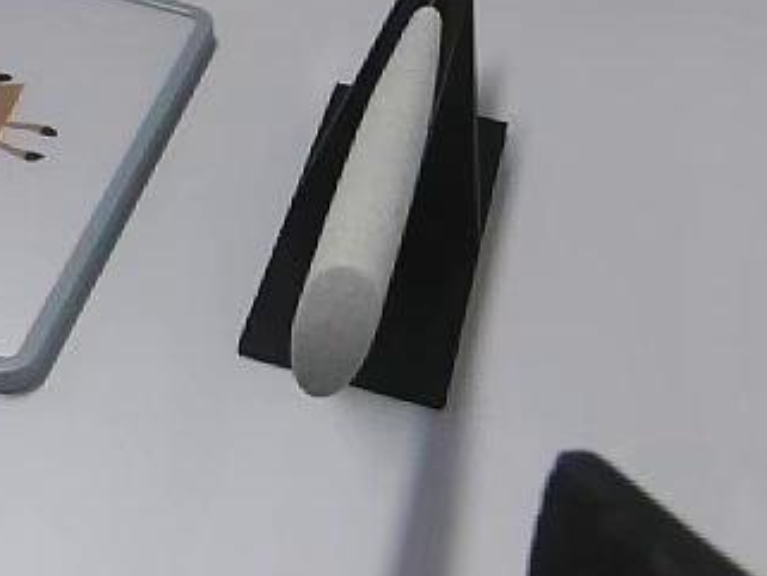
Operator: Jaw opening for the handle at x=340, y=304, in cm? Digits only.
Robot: 1.8
